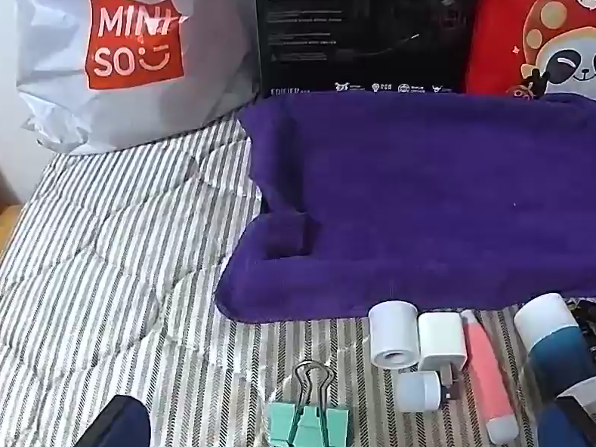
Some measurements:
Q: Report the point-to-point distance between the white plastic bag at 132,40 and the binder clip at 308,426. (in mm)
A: 314 millimetres
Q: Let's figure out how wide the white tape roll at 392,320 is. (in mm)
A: 27 millimetres
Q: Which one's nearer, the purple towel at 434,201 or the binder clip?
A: the binder clip
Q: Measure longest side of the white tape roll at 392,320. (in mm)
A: 40 millimetres
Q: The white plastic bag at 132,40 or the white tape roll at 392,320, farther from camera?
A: the white plastic bag
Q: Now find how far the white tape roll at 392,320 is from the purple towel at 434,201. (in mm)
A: 133 millimetres
